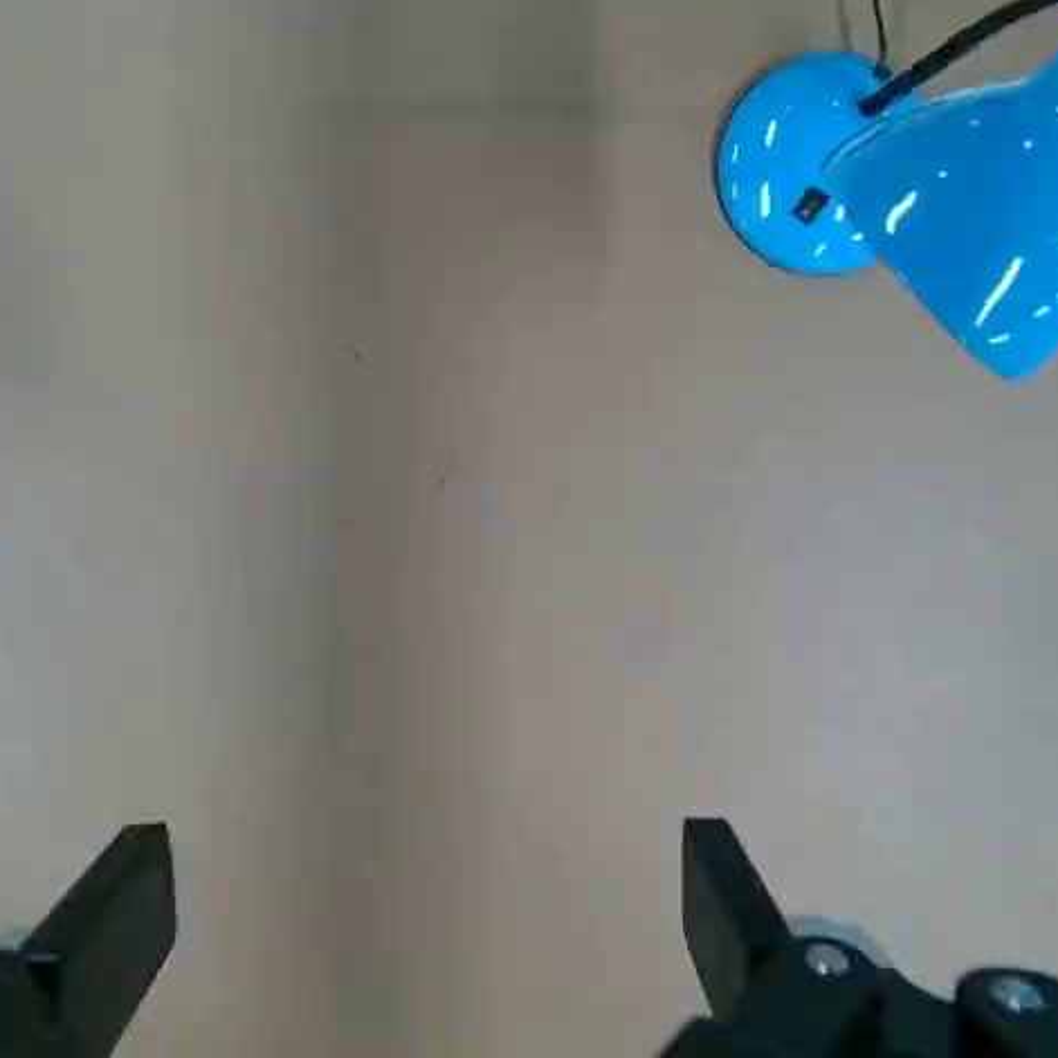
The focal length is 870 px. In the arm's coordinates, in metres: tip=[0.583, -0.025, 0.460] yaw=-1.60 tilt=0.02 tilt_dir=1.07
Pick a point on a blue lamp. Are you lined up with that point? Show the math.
Blue lamp: at (998, 194)
Spot straight below the gripper: (487, 531)
Gap right in the picture: about 0.163 m
Gap up in the picture: about 0.141 m
Picture right, in the arm's axes = (cos(yaw), sin(yaw)) = (cos(-1.60), sin(-1.60)) = (-0.029, -1.000)
Picture up, in the arm's axes = (-sin(yaw), cos(yaw)) = (1.000, -0.029)
Move = gap right * picture right + gap up * picture up = 0.163 * (-0.029, -1.000) + 0.141 * (1.000, -0.029) = (0.136, -0.167) m
Target = tip + move = (0.583, -0.025) + (0.136, -0.167) = (0.719, -0.192) m
Distance to move = sqrt(0.136^2 + (-0.167)^2) = 0.215 m
Lined up (within 0.02 m)? 0.215 >= 0.02, so no
